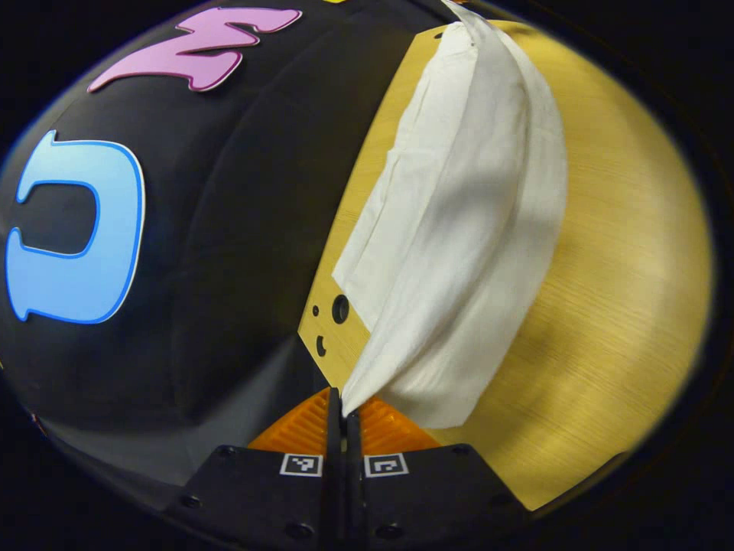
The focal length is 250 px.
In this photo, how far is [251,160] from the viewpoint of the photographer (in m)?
0.305

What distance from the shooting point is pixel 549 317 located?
6.85 inches

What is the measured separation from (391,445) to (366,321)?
29.3cm

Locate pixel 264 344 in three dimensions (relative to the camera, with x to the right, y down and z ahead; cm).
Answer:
(-21.1, 16.3, 45.5)

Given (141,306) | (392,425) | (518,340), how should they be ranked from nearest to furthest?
(392,425) < (518,340) < (141,306)

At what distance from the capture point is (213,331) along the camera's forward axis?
358mm

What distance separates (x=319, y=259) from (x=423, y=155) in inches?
12.29

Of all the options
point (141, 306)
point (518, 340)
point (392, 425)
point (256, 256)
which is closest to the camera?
point (392, 425)

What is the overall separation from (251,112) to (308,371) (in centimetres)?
58.5

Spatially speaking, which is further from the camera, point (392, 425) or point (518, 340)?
point (518, 340)

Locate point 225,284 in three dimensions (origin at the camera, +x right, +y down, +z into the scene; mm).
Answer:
(-232, 15, 354)

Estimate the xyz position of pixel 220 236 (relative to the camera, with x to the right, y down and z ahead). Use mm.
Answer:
(-221, -69, 320)

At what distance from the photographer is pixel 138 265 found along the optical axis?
0.755 feet

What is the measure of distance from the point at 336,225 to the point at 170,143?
1.182 ft

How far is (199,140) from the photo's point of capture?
0.230 metres

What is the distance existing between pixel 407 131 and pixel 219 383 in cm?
64.5

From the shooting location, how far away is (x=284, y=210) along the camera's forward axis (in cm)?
38.9

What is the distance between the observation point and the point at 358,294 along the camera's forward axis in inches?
15.41

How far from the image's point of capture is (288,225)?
0.410m

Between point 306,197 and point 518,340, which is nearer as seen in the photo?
point 518,340

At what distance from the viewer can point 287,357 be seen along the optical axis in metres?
0.491

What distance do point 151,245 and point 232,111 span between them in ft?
0.826

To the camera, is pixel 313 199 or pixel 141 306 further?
pixel 313 199
